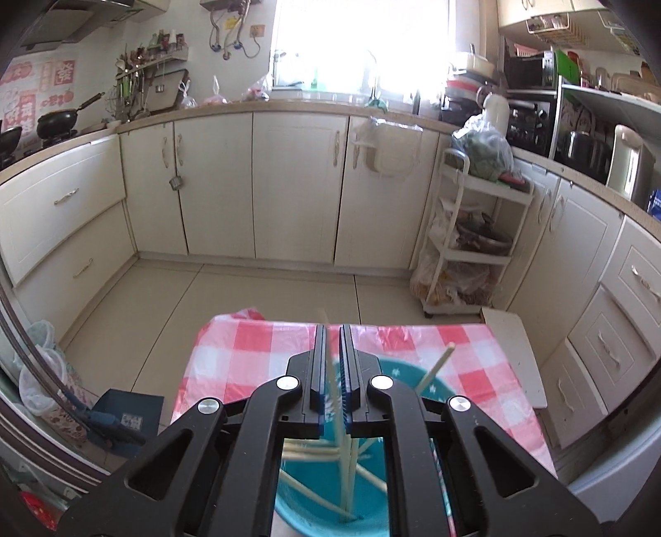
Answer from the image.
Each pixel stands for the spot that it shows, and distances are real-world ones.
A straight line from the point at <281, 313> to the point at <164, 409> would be 596 mm long.
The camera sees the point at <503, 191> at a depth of 709 mm.
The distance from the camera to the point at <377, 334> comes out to 388 mm.
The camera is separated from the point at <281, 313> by 1011 mm.
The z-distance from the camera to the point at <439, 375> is 327 mm.
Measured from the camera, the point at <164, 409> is 584 mm away.
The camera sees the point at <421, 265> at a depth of 1017 mm.
